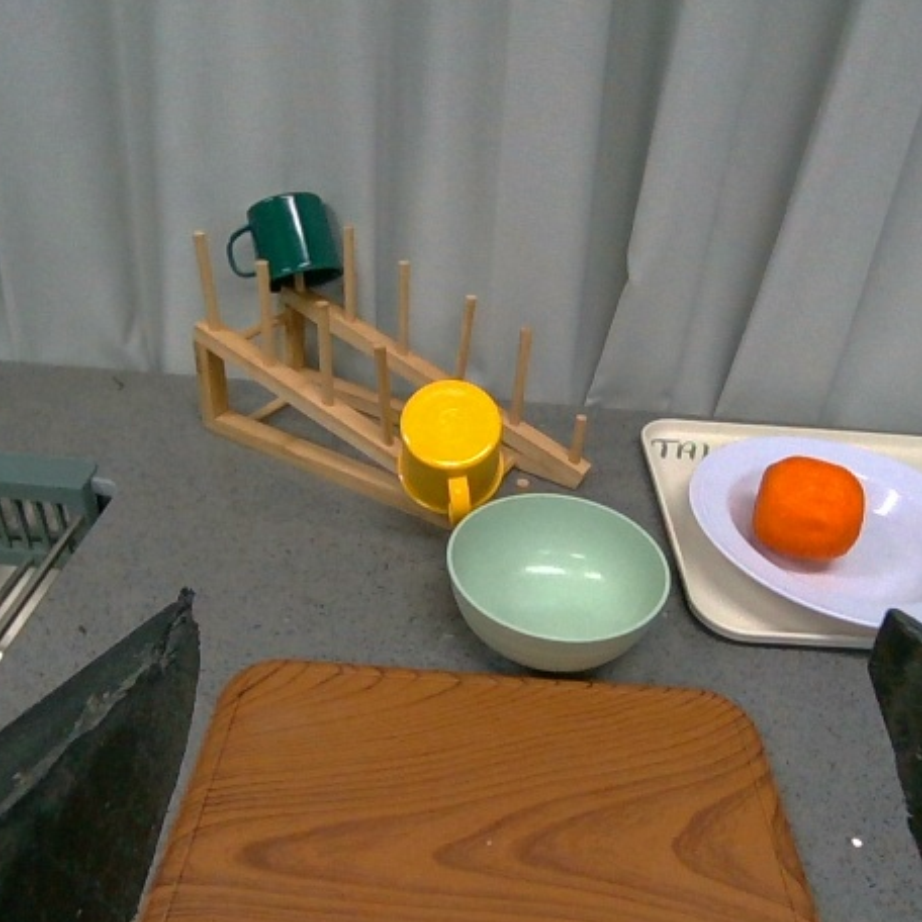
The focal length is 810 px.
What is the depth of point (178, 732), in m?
0.092
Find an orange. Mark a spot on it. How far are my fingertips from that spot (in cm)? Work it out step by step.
Where the fingertips would meet: at (535, 631), depth: about 10.2 cm
Orange: at (807, 514), depth: about 55.3 cm
Ahead = object depth - fingertip depth = 55.3 - 10.2 = 45.1 cm
Right of the fingertips: about 23.3 cm
Down from the fingertips: about 0.2 cm
Total distance = sqrt(ahead^2 + right^2 + down^2) = sqrt(45.1^2 + 23.3^2 + 0.2^2) = 50.8 cm
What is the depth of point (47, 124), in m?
0.658
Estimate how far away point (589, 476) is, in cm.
68.3
